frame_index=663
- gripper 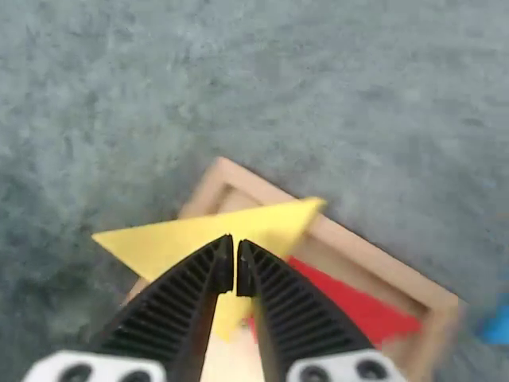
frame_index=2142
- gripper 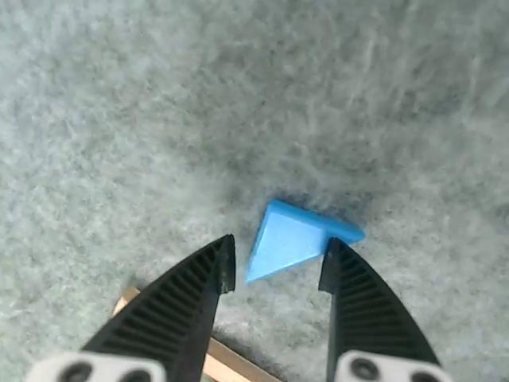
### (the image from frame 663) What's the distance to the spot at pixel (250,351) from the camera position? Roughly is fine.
Around 15 cm

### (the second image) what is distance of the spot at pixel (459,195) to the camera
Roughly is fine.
Around 11 cm

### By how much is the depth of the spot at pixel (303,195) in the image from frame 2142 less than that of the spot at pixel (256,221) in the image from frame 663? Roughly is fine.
4 cm

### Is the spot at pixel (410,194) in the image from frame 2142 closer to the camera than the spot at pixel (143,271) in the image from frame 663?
Yes

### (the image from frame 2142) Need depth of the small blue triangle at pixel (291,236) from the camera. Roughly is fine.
Around 12 cm

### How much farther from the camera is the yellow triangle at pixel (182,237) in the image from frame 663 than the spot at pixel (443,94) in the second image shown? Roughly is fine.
6 cm

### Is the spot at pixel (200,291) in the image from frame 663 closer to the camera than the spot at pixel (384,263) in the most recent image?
Yes

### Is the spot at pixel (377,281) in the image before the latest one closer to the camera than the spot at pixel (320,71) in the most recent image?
No

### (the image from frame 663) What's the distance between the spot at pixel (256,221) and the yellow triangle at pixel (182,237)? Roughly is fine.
Around 3 cm

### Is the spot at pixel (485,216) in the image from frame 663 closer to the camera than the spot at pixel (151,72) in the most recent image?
No

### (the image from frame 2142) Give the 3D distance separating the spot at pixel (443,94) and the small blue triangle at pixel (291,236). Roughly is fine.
Around 6 cm

